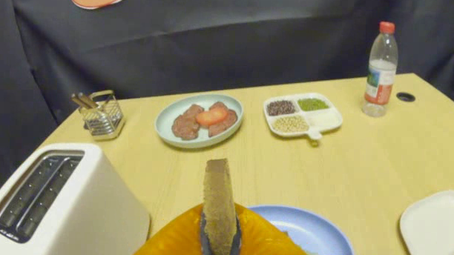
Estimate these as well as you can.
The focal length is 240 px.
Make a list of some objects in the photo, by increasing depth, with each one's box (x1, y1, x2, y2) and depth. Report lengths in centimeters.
1. clear plastic bottle: [362, 21, 398, 117]; 40.9 cm
2. white divided tray: [263, 93, 343, 140]; 47.2 cm
3. metal wire basket: [79, 90, 125, 140]; 50.2 cm
4. brown meat patty: [171, 105, 204, 140]; 51.4 cm
5. red tomato slice: [196, 107, 228, 128]; 51.8 cm

